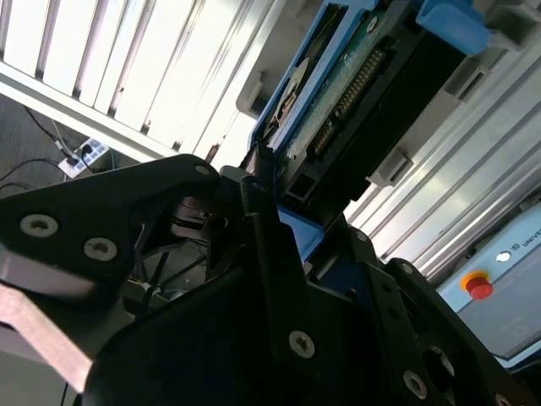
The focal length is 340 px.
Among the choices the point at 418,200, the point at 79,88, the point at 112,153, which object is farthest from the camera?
the point at 112,153

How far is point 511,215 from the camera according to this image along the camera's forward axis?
0.43m

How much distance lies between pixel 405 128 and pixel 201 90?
0.967ft

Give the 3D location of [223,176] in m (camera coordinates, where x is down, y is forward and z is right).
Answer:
(-0.009, 0.120, -0.016)

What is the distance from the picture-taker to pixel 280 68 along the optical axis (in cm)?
33.9

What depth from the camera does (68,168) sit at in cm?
132.4

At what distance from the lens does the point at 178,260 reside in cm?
156.0

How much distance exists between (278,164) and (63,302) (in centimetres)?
9.9

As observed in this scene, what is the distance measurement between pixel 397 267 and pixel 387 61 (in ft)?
0.23

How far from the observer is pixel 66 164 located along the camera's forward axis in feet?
4.32

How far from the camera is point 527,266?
439 millimetres

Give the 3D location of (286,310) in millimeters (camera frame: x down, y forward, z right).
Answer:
(23, 70, 4)

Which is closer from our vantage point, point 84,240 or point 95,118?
point 84,240

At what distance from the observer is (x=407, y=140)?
14.86 inches

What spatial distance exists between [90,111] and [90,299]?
0.37 meters

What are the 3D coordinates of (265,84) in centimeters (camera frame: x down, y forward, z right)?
(-12.2, 34.8, -0.4)

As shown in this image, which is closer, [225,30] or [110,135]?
[225,30]

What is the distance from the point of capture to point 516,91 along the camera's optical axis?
0.35 metres

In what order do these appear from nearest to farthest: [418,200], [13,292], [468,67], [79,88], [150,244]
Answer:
1. [13,292]
2. [150,244]
3. [468,67]
4. [79,88]
5. [418,200]

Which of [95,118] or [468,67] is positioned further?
[95,118]

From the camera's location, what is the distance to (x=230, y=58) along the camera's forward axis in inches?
13.57

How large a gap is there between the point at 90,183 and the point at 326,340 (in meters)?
0.07

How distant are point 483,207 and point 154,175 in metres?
0.46
